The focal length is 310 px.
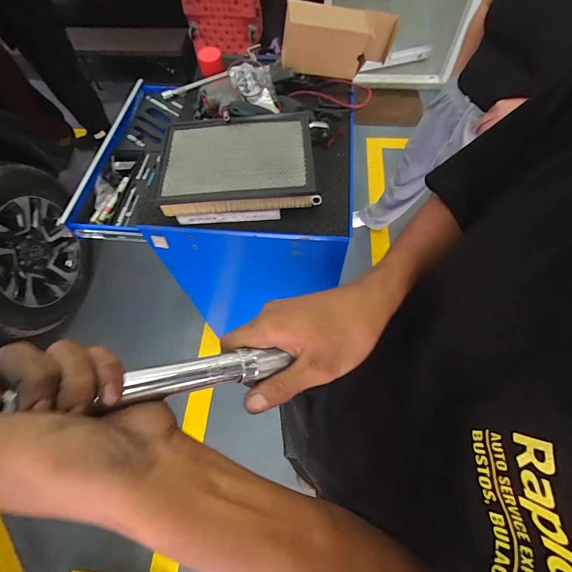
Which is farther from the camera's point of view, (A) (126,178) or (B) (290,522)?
(A) (126,178)

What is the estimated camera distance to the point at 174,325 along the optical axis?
193.6 cm

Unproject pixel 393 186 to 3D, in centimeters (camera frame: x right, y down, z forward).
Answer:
(49.6, -45.8, 141.6)

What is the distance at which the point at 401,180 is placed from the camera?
137.3 cm

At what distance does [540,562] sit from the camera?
0.543ft

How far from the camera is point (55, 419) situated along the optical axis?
0.501ft

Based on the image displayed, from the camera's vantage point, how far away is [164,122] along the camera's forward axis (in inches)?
37.65

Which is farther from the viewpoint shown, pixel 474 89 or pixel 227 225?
pixel 474 89

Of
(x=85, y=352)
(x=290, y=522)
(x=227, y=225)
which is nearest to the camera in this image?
(x=85, y=352)

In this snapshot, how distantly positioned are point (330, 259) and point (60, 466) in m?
0.671

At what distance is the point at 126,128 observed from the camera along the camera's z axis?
3.127 feet

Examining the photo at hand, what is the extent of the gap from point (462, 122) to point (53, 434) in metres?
1.253

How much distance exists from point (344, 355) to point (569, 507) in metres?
0.140

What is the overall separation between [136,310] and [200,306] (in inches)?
38.25

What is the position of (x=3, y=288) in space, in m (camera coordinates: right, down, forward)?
(-1.179, 0.012, 1.287)

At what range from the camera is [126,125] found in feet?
3.145

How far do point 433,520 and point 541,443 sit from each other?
0.383ft

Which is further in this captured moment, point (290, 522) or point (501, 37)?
point (501, 37)

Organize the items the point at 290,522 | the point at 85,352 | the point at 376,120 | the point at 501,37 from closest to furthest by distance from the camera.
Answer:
1. the point at 85,352
2. the point at 290,522
3. the point at 501,37
4. the point at 376,120

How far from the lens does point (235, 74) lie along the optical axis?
2.334 ft

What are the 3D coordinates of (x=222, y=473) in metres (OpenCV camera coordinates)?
(-0.042, 0.125, 0.205)

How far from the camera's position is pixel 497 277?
0.214 m

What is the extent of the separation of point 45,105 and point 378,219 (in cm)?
186.2
